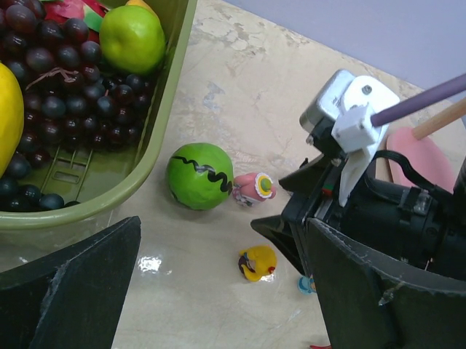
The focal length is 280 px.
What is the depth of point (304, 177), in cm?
29.0
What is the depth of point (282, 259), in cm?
39.1
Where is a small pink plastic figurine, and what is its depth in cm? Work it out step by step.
Pixel: (255, 187)
Opposite edges: (247, 174), (258, 202)
Size in pixels = √((258 - 247)² + (202 - 174)²) = 30 px
Actual size ≈ 3.9 cm
Distance = focal length × actual size / size in pixels = 280 × 3.9 / 30 = 36.4 cm
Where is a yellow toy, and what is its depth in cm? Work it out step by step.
Pixel: (258, 259)
Opposite edges: (252, 247), (262, 276)
Size in pixels = √((262 - 252)² + (276 - 247)²) = 31 px
Actual size ≈ 3.5 cm
Distance = focal length × actual size / size in pixels = 280 × 3.5 / 31 = 31.6 cm
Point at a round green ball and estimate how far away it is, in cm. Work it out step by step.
Pixel: (199, 169)
Opposite edges: (200, 142), (200, 209)
Size in pixels = 209 - 142 = 67 px
Actual size ≈ 7.7 cm
Distance = focal length × actual size / size in pixels = 280 × 7.7 / 67 = 32.2 cm
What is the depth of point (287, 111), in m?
0.522
